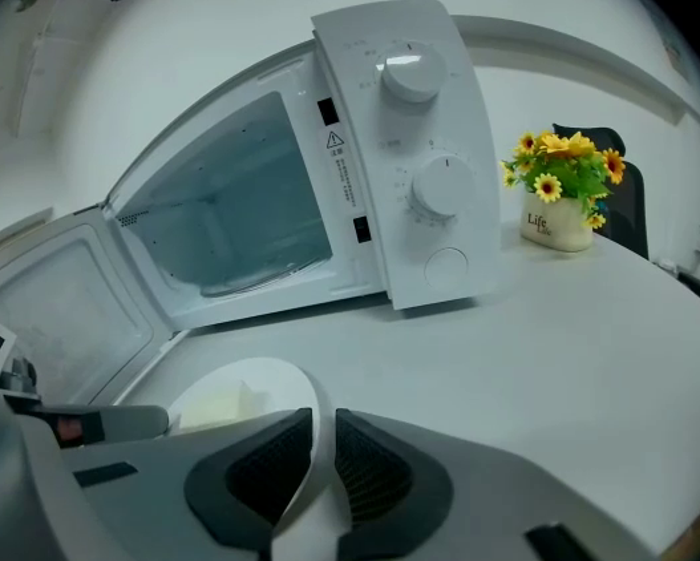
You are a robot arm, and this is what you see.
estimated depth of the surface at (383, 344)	164 mm.
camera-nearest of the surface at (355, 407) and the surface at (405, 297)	The surface at (355, 407).
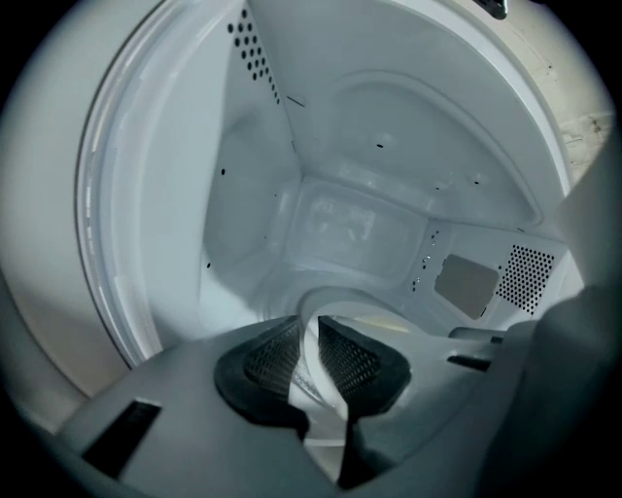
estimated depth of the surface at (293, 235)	283 mm.
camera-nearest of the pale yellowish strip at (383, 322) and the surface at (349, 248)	The pale yellowish strip at (383, 322).
